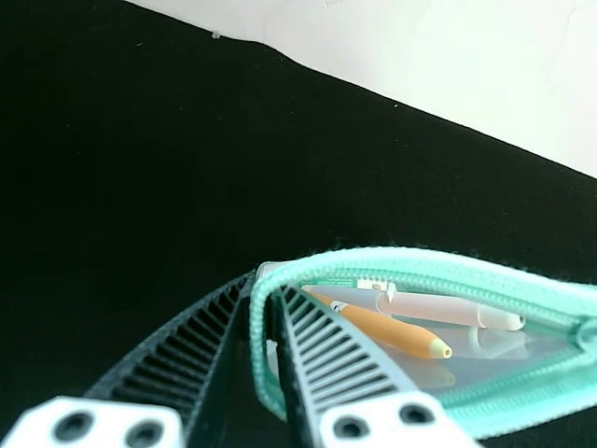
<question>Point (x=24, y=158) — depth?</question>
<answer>Roughly 26.5 centimeters</answer>
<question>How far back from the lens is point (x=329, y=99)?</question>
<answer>Roughly 31.9 centimeters</answer>
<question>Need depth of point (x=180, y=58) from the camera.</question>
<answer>Roughly 30.5 centimeters</answer>
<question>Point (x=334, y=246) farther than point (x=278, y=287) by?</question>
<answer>Roughly 16.1 centimeters</answer>
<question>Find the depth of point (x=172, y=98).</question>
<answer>Roughly 29.6 centimeters</answer>
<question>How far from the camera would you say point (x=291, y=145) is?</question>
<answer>Roughly 30.4 centimeters</answer>
